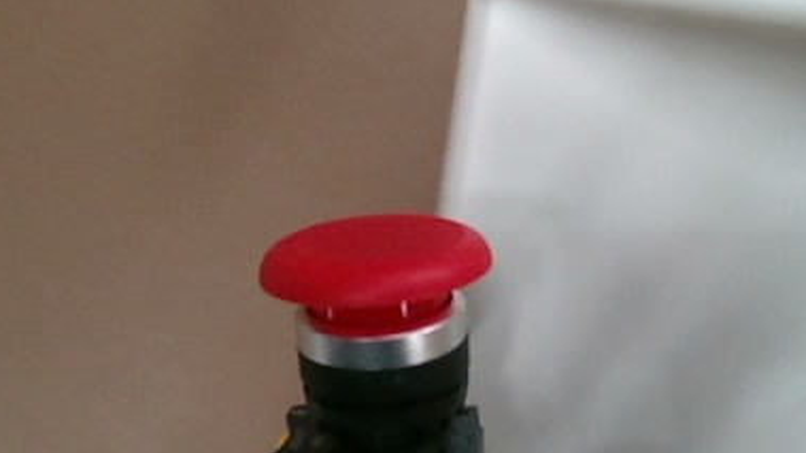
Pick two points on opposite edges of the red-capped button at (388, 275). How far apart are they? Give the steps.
True size ≈ 3.6 cm
Edges: (260, 275), (481, 275)
Apparent size = 481 - 260 = 221 px
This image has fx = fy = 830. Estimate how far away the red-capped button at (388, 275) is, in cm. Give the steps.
Distance = focal length * true size / apparent size = 830 * 3.6 / 221 = 13.5 cm
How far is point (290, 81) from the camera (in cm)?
34.0
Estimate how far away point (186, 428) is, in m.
0.39
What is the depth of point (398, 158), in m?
0.34
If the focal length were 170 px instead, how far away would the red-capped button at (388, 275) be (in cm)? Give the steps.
Distance = focal length * true size / apparent size = 170 * 3.6 / 221 = 2.8 cm
